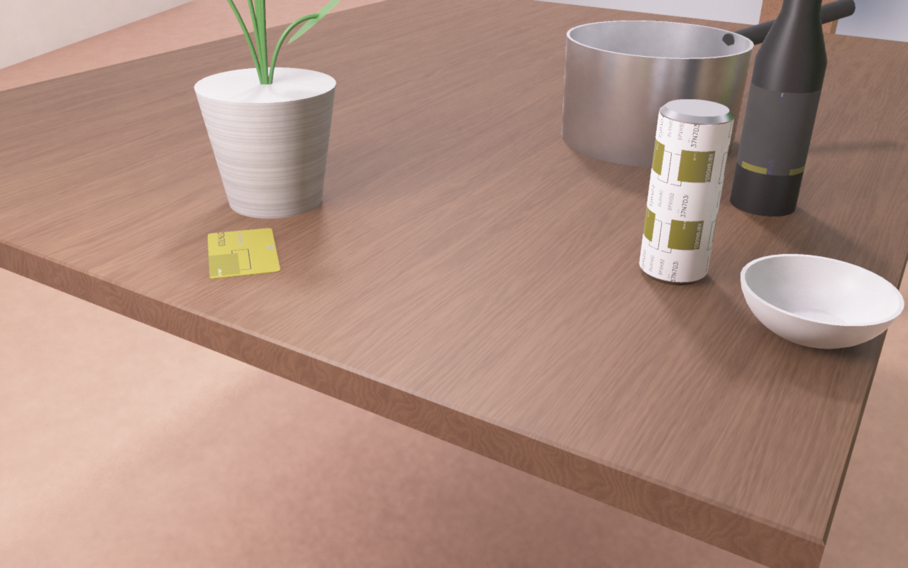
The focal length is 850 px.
> Give me the range from the camera to the pot @ (x=640, y=86).
[a] 135 mm
[b] 465 mm
[c] 251 mm
[d] 864 mm
[d]
> the depth at the can @ (x=685, y=190)?
[a] 337 mm
[b] 622 mm
[b]
> Along the viewing direction, how far away is the bowl @ (x=819, y=299)?
[a] 114 mm
[b] 355 mm
[c] 626 mm
[d] 201 mm
[c]
> How much distance separates the camera from the spot at pixel (x=462, y=50)?
[a] 1387 mm
[b] 355 mm
[c] 702 mm
[d] 180 mm
[a]
> For this image, determine the depth of the card @ (x=242, y=253).
[a] 697 mm
[b] 322 mm
[c] 1506 mm
[d] 149 mm
[a]
> Tell me which of the spot at pixel (x=732, y=149) and the spot at pixel (x=562, y=405) sits nearer to the lens.
[a] the spot at pixel (x=562, y=405)
[b] the spot at pixel (x=732, y=149)
[a]
> If I'm looking through this camera, how far away is the spot at pixel (x=895, y=402)?
[a] 5072 mm
[b] 1589 mm
[c] 9062 mm
[d] 2839 mm
[b]
